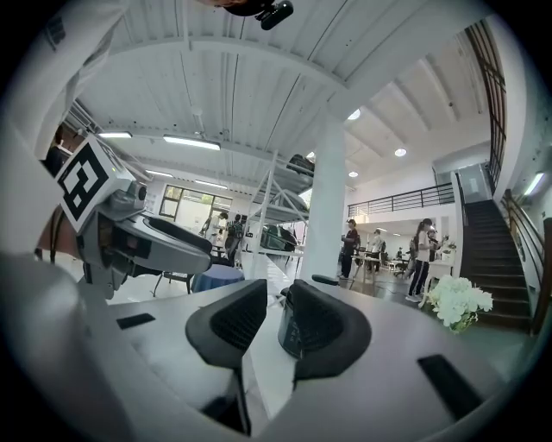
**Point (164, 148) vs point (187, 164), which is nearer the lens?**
Point (164, 148)

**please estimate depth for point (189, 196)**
16.8 ft

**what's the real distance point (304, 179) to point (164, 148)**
13.2 ft

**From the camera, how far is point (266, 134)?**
7.1 ft

